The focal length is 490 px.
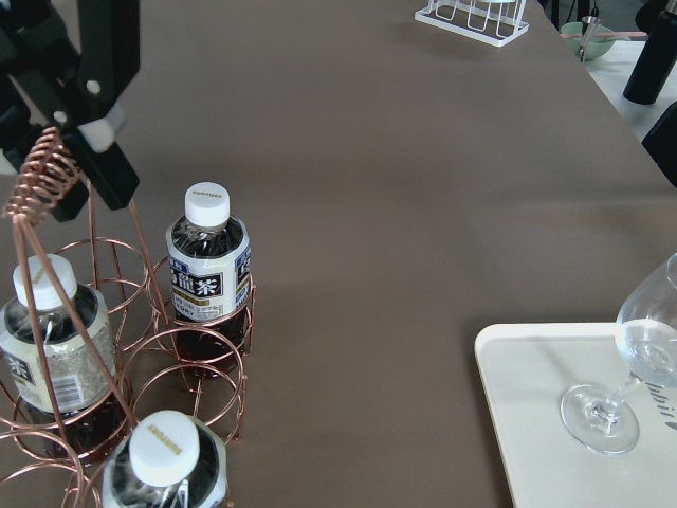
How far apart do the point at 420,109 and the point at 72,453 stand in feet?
2.385

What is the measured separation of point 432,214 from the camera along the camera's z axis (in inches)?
26.15

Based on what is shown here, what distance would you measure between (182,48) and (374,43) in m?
0.403

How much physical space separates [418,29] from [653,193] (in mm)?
641

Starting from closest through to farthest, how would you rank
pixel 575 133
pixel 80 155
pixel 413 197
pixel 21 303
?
1. pixel 80 155
2. pixel 21 303
3. pixel 413 197
4. pixel 575 133

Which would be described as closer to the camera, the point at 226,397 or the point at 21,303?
the point at 21,303

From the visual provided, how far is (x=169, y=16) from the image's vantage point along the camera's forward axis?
112.8cm

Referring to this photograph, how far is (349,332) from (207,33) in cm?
83.6

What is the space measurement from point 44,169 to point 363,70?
823mm

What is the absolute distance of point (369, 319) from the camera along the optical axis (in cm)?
54.0

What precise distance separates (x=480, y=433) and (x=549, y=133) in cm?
55.6

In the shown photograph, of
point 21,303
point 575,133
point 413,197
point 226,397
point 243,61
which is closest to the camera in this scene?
point 21,303

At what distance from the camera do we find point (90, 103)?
21.0 centimetres

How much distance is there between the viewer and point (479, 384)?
487mm

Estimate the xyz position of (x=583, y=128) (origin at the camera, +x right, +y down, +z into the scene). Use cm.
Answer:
(41.0, -20.9, 82.4)

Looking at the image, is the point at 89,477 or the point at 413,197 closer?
the point at 89,477

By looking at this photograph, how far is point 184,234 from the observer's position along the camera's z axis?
0.352 metres

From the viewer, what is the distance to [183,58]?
0.976m

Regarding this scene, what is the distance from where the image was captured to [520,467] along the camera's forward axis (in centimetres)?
43.0

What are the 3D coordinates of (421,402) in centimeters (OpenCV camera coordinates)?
(7.9, 14.5, 47.1)

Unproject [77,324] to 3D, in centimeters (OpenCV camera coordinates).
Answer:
(-15.3, 4.2, 28.6)

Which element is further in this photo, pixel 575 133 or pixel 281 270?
pixel 575 133

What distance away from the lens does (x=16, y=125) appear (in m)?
0.224
